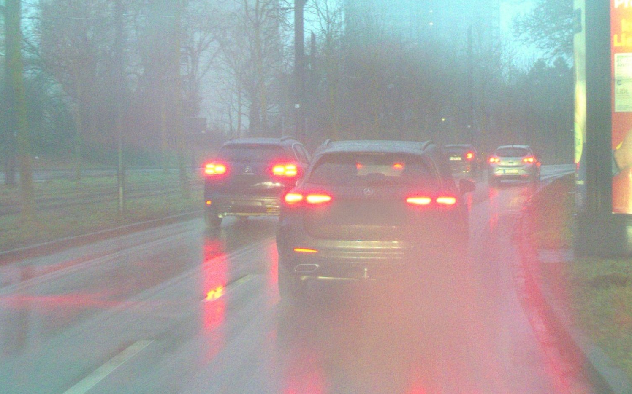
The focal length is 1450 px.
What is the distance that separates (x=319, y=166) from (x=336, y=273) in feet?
3.27

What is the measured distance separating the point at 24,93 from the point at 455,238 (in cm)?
1126

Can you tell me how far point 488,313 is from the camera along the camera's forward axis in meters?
13.0

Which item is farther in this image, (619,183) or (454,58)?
(619,183)

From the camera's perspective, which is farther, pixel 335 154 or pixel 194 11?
pixel 194 11

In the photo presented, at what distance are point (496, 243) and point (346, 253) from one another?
1.36 meters

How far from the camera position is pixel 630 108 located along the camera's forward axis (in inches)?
708

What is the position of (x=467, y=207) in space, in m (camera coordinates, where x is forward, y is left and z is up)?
(13.06, -1.37, -0.09)

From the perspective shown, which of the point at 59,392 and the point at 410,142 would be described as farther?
the point at 410,142

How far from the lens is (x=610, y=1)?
59.2 feet

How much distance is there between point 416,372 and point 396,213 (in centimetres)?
144

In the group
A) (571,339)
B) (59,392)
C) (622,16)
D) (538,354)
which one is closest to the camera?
(59,392)

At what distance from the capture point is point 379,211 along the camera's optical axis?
13210 millimetres

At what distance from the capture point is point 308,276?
13.2 meters

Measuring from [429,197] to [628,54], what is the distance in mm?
5923

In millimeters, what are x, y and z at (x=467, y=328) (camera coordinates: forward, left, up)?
(12988, -1357, -1176)

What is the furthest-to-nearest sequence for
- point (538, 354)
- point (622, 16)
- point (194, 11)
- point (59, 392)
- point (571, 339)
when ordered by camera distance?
1. point (194, 11)
2. point (622, 16)
3. point (538, 354)
4. point (571, 339)
5. point (59, 392)

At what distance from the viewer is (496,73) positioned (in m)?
13.1

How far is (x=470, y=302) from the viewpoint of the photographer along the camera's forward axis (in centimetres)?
1314

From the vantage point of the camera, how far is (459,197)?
13138 millimetres

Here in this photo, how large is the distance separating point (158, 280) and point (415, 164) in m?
2.55

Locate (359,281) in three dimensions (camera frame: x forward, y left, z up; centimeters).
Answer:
(1319, -40, -77)

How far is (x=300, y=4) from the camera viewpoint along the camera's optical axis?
42173mm
